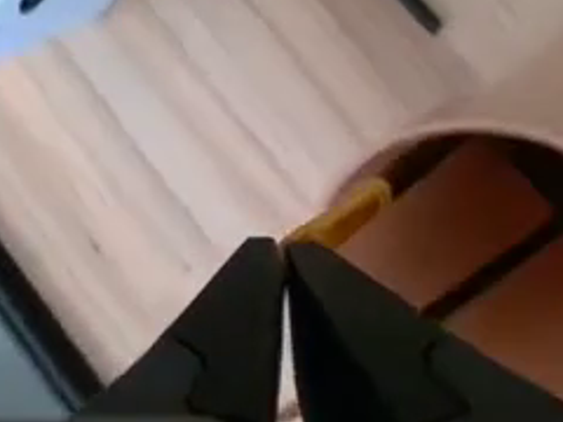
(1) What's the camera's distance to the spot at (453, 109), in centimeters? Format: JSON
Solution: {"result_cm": 27.3}
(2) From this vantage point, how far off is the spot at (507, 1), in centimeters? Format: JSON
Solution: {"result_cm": 25.1}
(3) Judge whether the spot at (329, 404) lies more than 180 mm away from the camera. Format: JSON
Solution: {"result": false}
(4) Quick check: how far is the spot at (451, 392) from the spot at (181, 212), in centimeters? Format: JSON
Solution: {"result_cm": 29.4}
